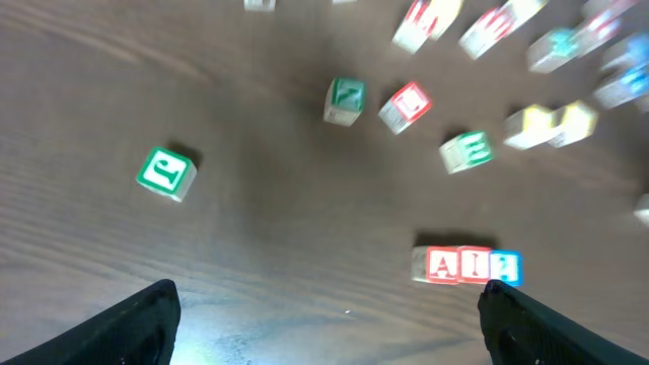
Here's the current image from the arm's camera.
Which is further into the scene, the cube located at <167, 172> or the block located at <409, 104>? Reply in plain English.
Ranking the cube located at <167, 172> and the block located at <409, 104> by depth, the farther comes out as the block.
